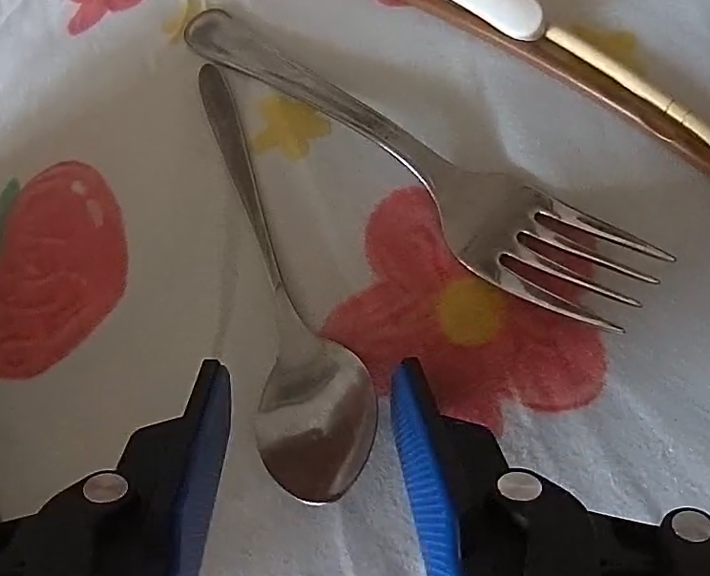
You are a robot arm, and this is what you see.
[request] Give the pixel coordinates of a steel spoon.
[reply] column 302, row 393
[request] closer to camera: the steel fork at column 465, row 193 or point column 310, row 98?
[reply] The steel fork at column 465, row 193
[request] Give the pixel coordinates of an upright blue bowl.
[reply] This photo doesn't show any upright blue bowl.
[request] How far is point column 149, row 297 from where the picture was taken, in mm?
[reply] About 159 mm
